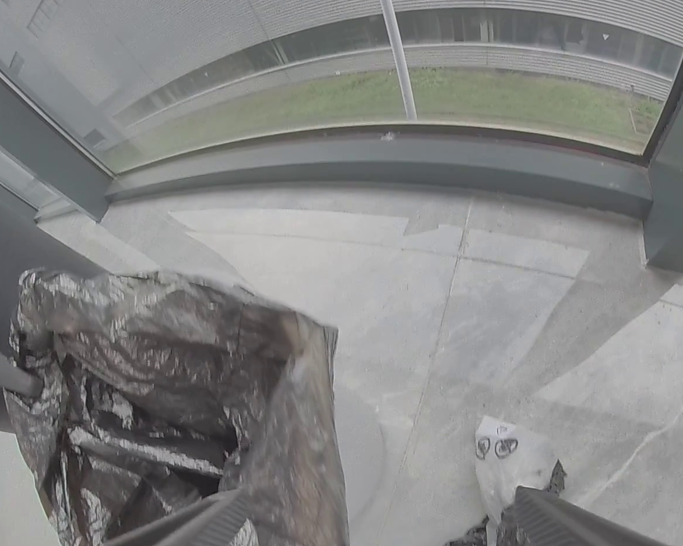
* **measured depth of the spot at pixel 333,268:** 46.0 cm
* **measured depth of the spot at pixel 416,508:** 25.8 cm
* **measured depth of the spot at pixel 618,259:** 31.6 cm
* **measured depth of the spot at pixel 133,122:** 72.1 cm
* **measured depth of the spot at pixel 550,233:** 36.9 cm
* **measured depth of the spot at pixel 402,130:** 49.7 cm
